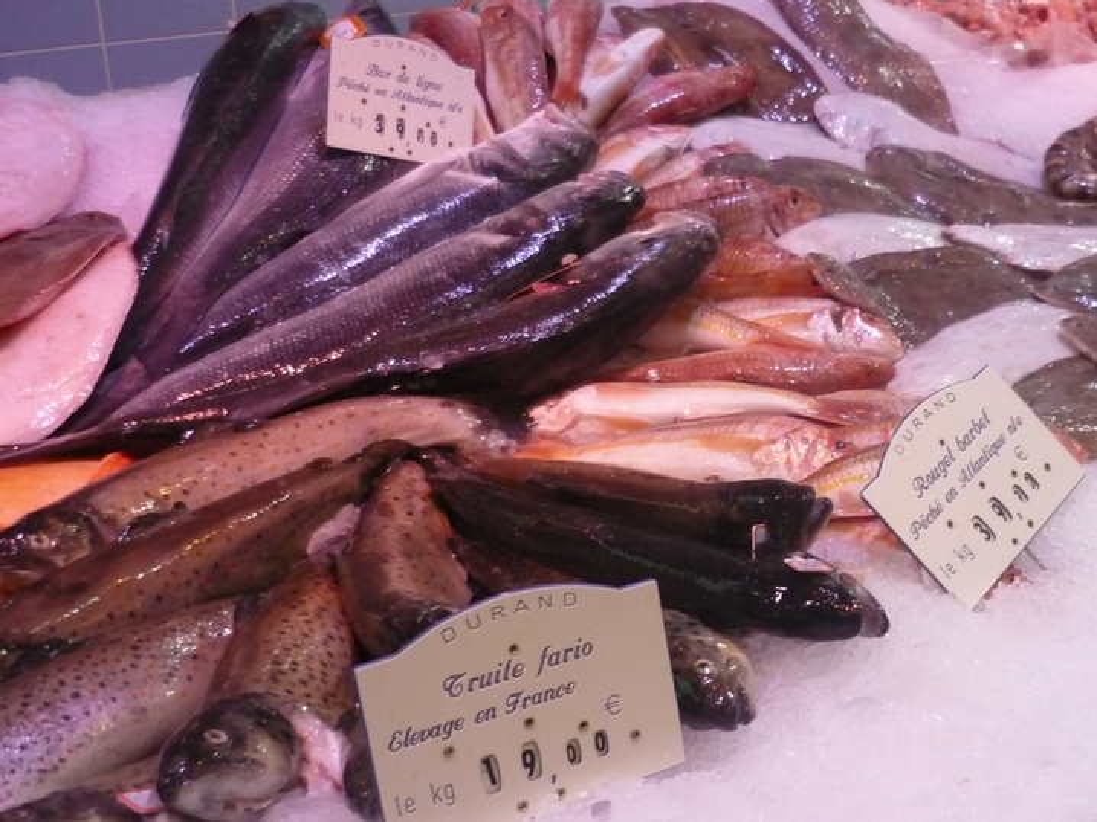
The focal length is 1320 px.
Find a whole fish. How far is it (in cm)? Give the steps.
Pixel: (471, 343)
Endpoints: (141, 416), (714, 255)
Apparent size = √((714 - 141)² + (416 - 255)²) = 595 px
Actual size ≈ 37.0 cm
Depth = focal length · actual size / apparent size = 1320 · 37.0 / 595 = 82.1 cm
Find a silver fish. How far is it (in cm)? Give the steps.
Pixel: (399, 225)
Endpoints: (182, 353), (582, 127)
Apparent size = √((582 - 182)² + (353 - 127)²) = 459 px
Actual size ≈ 32.3 cm
Depth = focal length · actual size / apparent size = 1320 · 32.3 / 459 = 92.9 cm
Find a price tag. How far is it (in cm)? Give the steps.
Pixel: (970, 482)
Endpoints: (940, 582), (1001, 378)
Apparent size = √((1001 - 940)² + (582 - 378)²) = 213 px
Actual size ≈ 11.7 cm
Depth = focal length · actual size / apparent size = 1320 · 11.7 / 213 = 72.5 cm
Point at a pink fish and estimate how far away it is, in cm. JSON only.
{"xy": [514, 58], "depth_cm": 113.4}
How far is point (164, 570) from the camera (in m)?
0.689
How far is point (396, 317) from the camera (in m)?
0.840
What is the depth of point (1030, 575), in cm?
76.0
